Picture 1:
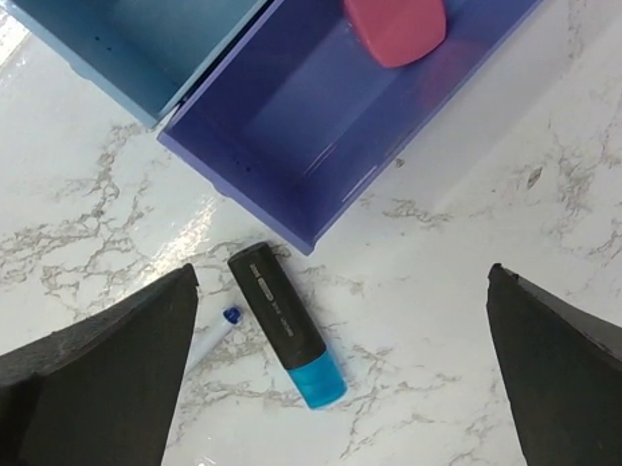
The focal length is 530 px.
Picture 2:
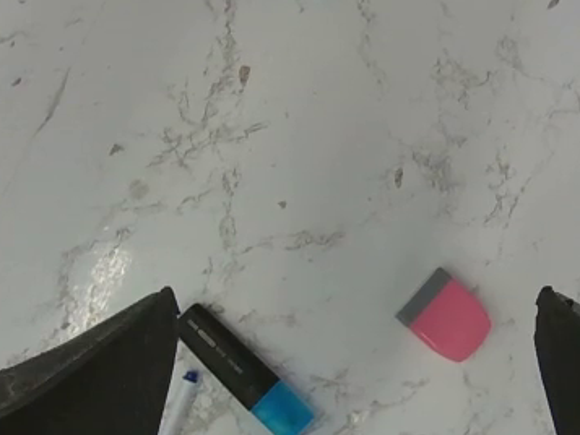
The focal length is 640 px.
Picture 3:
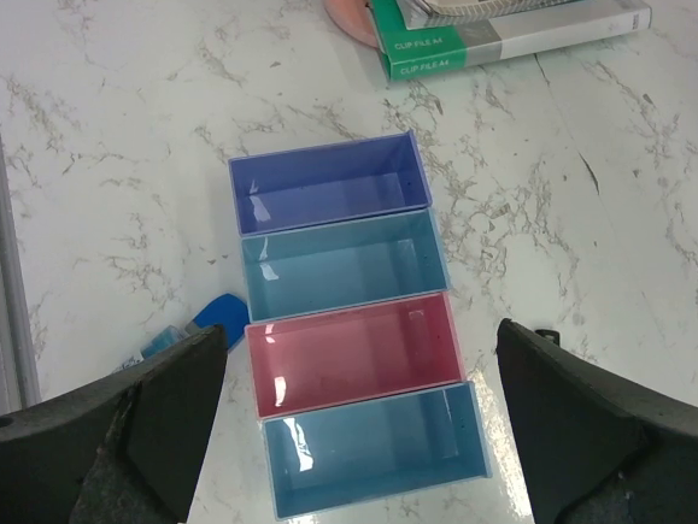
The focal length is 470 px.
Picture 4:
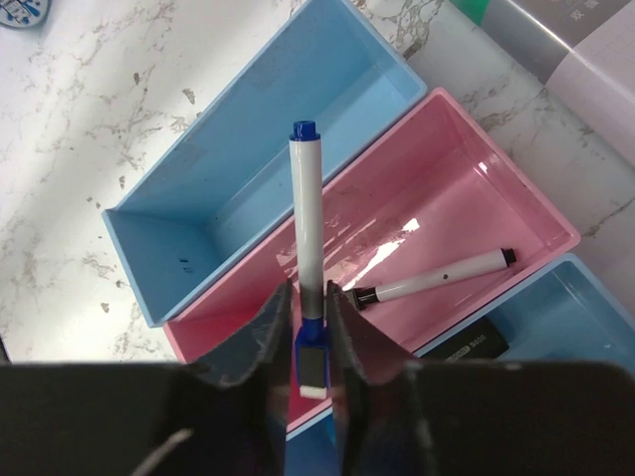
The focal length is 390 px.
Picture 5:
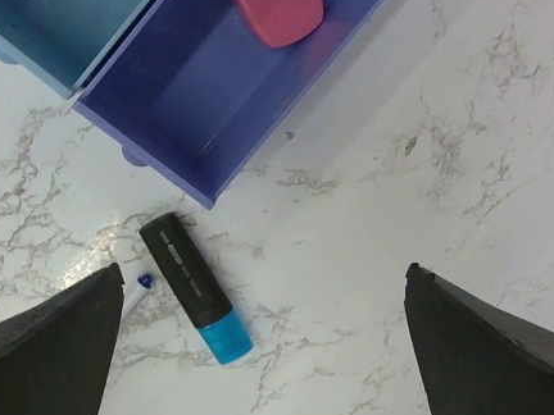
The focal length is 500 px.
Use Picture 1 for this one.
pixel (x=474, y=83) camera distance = 10.7 inches
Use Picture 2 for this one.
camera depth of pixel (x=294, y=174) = 17.1 inches
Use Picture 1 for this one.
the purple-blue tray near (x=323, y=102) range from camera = 10.4 inches
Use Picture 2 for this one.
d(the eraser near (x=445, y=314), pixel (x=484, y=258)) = 2.0 inches
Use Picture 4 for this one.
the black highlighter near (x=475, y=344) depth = 7.4 inches
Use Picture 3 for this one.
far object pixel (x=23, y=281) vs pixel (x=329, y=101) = pixel (x=329, y=101)
